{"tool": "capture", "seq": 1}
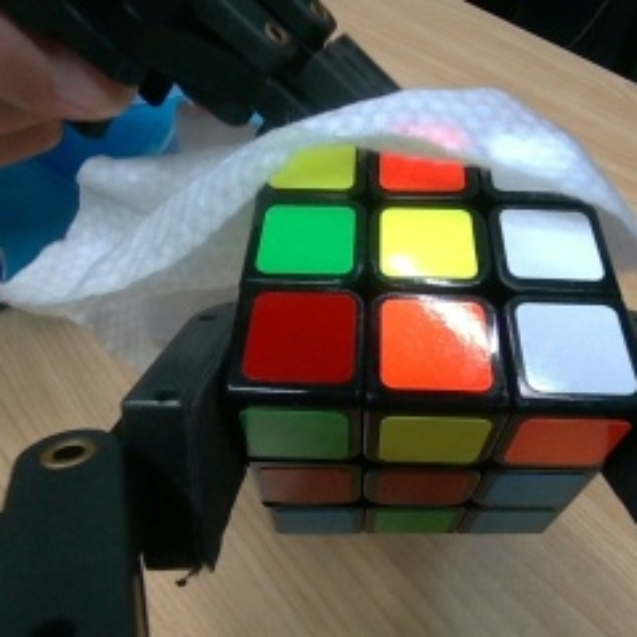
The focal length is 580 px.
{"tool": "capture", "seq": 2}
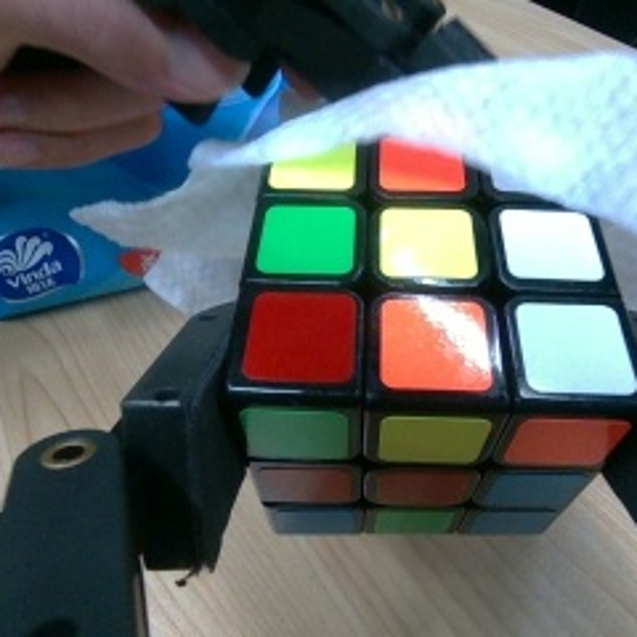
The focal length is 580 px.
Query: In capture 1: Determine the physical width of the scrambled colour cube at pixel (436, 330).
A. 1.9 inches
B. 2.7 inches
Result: A
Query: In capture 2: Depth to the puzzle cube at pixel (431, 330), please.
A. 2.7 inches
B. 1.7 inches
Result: A
